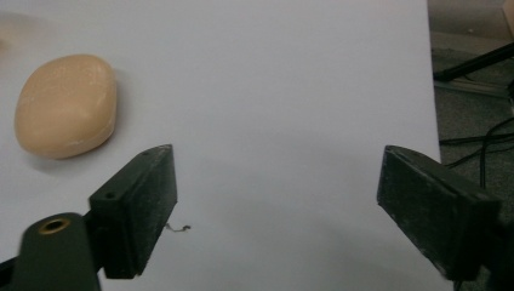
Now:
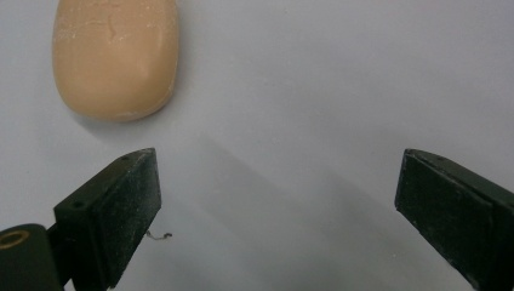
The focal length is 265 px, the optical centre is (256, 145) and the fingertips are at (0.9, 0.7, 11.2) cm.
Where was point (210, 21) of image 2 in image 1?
[143, 84]
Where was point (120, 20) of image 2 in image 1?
[69, 83]
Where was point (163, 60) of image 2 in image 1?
[102, 102]
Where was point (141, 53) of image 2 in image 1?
[84, 99]
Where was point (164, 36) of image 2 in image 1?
[103, 89]
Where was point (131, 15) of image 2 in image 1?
[77, 79]
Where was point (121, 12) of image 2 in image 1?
[70, 79]
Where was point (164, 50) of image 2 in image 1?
[103, 97]
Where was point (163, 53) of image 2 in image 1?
[102, 99]
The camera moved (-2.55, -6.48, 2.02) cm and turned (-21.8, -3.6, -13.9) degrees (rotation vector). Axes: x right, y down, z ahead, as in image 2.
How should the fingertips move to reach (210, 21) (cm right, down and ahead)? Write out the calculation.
Match in image 1: (143, 84)
Lens distortion: small
Without the rotation = (143, 84) rotated by (21.8, 3.6, 13.9) degrees = (176, -65)
Shift in y = -65 - 21 = -86 px
Pixels from centre = -65 - 145 = -210 px
Depth = (focal length * move down - pixels from centre * move ahead) / shift = (265 * (-6.48) - (-210) * 2.02) / (-86) = (-1717.2 - (-424.2)) / (-86) = -1293 / (-86) = 15.0 cm
Right of the camera = (x - centre x) * depth / focal length = (210 - 256) * 15.0 / 265 = -2.6 cm
Down from the camera = (y - centre y) * depth / focal length = (21 - 145) * 15.0 / 265 = -7.0 cm
From the fingertips = (right, down, depth) - fingertips = (-2.6, -7.0, 15.0) - (0.9, 0.7, 11.2) = (-3.5, -7.7, 3.8) cm
Between the fingers? no
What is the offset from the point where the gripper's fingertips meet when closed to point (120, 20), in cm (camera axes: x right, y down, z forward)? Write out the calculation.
Match in image 1: (69, 83)
Lens distortion: small
Without the rotation = (69, 83) rotated by (21.8, 3.6, 13.9) degrees = (92, -87)
Shift in y = -87 - 20 = -107 px
Pixels from centre = -87 - 145 = -232 px
Depth = (focal length * move down - pixels from centre * move ahead) / shift = (265 * (-6.48) - (-232) * 2.02) / (-107) = (-1717.2 - (-468.64)) / (-107) = -1248.56 / (-107) = 11.7 cm
Right of the camera = (x - centre x) * depth / focal length = (120 - 256) * 11.7 / 265 = -6.0 cm
Down from the camera = (y - centre y) * depth / focal length = (20 - 145) * 11.7 / 265 = -5.5 cm
From the fingertips = (right, down, depth) - fingertips = (-6.0, -5.5, 11.7) - (0.9, 0.7, 11.2) = (-6.9, -6.2, 0.5) cm
Between the fingers? no
